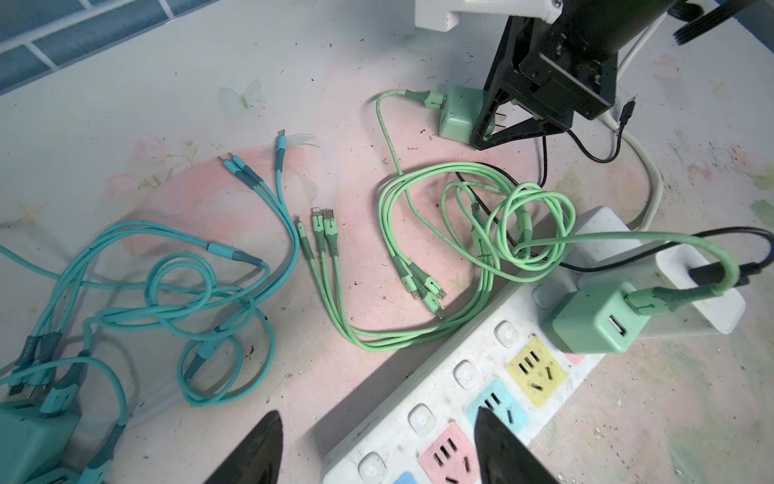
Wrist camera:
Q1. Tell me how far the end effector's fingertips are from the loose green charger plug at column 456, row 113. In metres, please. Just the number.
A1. 0.247

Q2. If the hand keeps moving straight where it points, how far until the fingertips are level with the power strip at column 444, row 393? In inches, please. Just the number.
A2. 2.7

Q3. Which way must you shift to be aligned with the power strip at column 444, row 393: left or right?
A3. right

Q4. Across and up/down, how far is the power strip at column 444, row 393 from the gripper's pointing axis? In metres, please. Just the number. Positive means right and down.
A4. [0.048, 0.069]

